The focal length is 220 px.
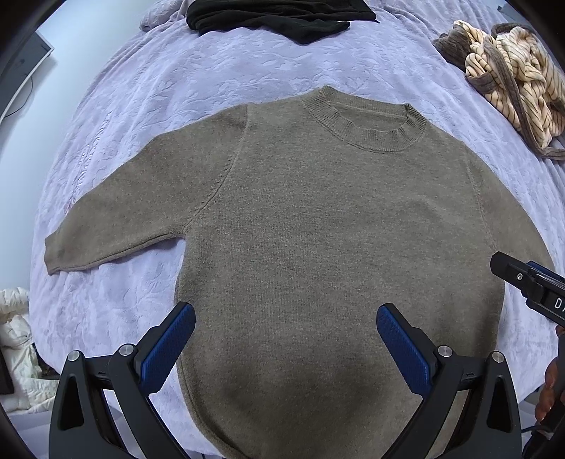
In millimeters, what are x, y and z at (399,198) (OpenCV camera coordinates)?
(134, -48, 221)

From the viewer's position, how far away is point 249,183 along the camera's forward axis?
0.777 feet

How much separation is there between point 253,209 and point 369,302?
0.511 feet

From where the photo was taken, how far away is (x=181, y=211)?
0.233 m

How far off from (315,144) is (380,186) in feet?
0.299

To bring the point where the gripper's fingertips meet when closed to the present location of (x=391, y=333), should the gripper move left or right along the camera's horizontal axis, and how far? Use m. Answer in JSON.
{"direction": "right", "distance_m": 0.052}

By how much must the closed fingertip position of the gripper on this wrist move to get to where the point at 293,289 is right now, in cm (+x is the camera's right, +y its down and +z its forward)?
(1.0, 1.3, 8.2)

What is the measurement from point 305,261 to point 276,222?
50 millimetres

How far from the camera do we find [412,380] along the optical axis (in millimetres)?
61

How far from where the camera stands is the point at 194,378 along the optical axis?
0.197 m

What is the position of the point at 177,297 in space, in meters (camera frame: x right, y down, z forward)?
(-0.117, 0.062, 0.215)

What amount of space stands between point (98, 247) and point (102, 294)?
71 mm

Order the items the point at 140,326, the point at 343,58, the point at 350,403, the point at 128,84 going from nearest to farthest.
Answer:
the point at 350,403 < the point at 140,326 < the point at 343,58 < the point at 128,84

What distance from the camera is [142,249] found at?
242mm

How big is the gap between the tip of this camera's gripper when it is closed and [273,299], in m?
0.086

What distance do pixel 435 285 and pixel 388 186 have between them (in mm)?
126

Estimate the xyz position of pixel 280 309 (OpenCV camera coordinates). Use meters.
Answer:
(-0.003, 0.069, 0.210)

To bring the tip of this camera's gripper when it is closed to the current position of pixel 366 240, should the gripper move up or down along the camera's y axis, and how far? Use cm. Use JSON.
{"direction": "up", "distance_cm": 3.4}

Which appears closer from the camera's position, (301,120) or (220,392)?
(220,392)

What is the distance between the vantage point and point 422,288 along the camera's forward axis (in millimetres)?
199

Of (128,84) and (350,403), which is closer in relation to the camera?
(350,403)

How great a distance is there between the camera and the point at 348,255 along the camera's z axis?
0.214 m

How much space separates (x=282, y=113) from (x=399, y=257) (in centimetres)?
22.5

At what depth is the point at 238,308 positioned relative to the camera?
21.1cm

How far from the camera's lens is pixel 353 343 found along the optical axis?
19.6 cm

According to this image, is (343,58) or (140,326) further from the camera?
(343,58)

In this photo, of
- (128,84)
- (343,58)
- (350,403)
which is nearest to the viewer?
(350,403)
